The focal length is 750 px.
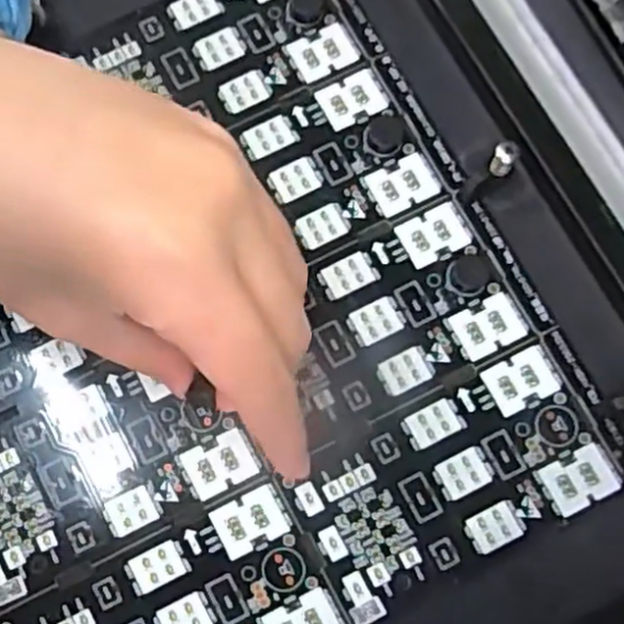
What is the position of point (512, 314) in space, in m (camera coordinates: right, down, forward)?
(0.065, 0.002, 0.261)

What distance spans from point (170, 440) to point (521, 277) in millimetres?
129

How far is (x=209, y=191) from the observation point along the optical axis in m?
0.165

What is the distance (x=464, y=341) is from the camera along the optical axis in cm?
25.6

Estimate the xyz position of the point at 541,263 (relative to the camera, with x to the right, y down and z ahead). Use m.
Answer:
(0.075, -0.015, 0.268)

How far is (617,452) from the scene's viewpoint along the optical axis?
25.0 centimetres

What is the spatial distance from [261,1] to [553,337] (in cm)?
15.8

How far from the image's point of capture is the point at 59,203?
0.535ft

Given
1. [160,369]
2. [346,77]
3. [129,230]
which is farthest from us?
[346,77]

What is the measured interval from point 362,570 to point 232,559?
0.134 ft

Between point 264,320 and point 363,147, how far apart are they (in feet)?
0.372

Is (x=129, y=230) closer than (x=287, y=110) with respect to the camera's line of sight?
Yes

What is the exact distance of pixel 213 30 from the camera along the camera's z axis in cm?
28.3

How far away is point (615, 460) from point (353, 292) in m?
0.099

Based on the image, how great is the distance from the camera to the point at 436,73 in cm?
28.6

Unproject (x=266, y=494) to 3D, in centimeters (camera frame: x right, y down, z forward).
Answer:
(-1.4, 5.8, 23.3)

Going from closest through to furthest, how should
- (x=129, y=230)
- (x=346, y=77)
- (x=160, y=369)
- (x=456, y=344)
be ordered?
(x=129, y=230) < (x=160, y=369) < (x=456, y=344) < (x=346, y=77)

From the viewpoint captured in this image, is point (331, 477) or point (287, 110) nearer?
point (331, 477)

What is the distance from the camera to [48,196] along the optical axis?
0.163m

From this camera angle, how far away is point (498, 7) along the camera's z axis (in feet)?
0.966

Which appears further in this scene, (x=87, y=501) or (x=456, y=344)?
(x=456, y=344)

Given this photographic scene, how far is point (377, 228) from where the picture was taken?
26.6 cm

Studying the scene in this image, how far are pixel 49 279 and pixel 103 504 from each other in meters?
0.088
